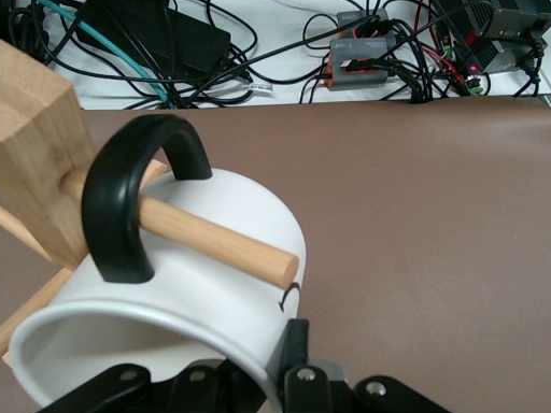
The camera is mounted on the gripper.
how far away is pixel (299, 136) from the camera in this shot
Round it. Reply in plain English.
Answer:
The camera sees pixel (299, 136) at a depth of 55 cm.
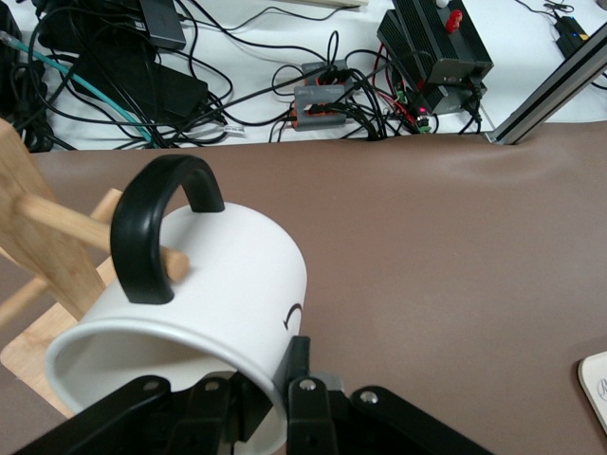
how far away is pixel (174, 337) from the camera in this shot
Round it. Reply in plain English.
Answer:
The camera sees pixel (174, 337) at a depth of 11 cm.
